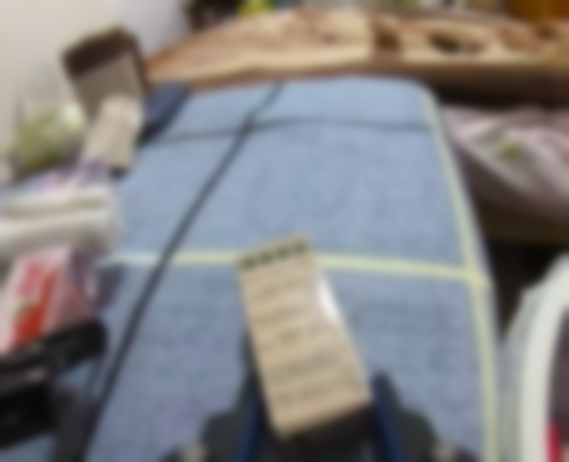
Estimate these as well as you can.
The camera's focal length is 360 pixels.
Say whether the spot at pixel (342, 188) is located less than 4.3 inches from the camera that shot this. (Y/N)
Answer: N
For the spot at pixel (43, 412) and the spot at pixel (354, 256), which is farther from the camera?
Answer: The spot at pixel (354, 256) is more distant.
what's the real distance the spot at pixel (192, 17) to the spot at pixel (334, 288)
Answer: Estimated: 102.5 inches.
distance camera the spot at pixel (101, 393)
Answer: Close to 5.3 inches.
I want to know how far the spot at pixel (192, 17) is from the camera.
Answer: Maybe 83.9 inches.
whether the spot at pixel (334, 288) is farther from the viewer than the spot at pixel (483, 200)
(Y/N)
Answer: N
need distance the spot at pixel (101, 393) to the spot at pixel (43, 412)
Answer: Just about 2.1 inches.
